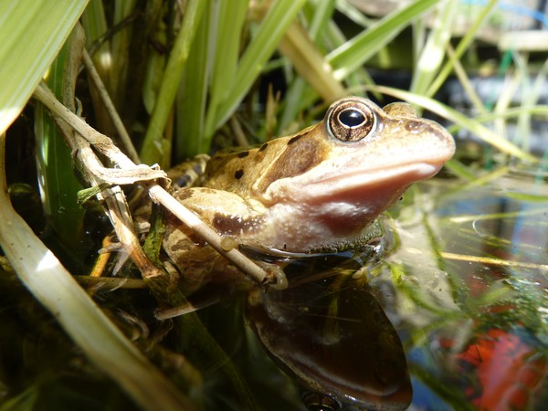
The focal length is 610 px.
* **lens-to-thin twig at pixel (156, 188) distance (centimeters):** 9.2
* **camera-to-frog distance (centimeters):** 10.5
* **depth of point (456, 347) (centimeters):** 8.0
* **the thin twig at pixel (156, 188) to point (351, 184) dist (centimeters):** 3.2
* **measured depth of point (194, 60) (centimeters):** 12.7
